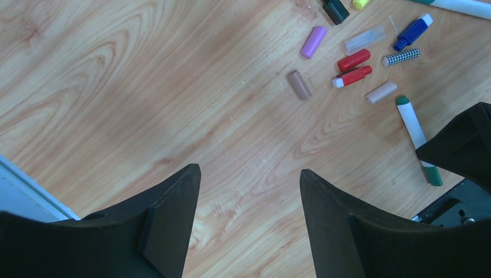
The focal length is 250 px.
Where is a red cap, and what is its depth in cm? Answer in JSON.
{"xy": [355, 59], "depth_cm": 25.0}
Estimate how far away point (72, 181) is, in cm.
25.9
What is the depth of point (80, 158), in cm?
25.5
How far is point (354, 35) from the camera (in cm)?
25.3
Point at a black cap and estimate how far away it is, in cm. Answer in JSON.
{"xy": [341, 13], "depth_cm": 23.5}
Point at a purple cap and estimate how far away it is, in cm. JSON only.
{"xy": [319, 31], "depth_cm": 24.0}
